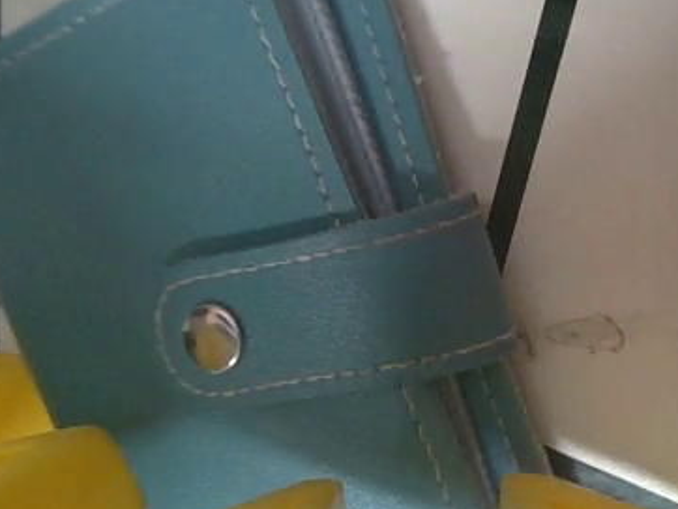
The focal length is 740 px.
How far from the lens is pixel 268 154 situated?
0.099 m

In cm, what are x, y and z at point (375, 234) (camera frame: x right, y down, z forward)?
(0.5, -0.2, 9.3)

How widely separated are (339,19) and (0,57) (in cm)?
5.3

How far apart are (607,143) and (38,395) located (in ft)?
0.349

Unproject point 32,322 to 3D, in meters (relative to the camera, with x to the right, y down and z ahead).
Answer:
(-0.050, 0.011, 0.126)

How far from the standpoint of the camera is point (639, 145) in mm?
89

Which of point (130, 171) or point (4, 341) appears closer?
point (130, 171)

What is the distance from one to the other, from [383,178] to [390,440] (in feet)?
0.118

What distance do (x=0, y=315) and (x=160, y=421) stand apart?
62mm

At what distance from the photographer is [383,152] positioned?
9.8 cm

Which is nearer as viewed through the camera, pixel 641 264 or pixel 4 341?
pixel 641 264

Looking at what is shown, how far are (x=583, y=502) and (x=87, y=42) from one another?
89mm

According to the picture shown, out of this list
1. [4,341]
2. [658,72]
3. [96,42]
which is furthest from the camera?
[4,341]

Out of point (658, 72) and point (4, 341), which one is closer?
point (658, 72)

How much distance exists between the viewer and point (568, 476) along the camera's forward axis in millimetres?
106

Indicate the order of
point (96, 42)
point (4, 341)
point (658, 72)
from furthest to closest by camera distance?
point (4, 341) > point (96, 42) > point (658, 72)

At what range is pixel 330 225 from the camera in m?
0.097

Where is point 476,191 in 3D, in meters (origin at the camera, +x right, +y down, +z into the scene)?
(0.019, -0.009, 0.101)

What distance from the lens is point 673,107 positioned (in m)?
0.086

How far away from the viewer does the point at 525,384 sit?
10.5 centimetres

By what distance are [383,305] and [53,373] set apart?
6.3 centimetres

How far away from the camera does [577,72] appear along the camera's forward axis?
0.090m

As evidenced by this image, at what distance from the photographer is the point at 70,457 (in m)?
0.097
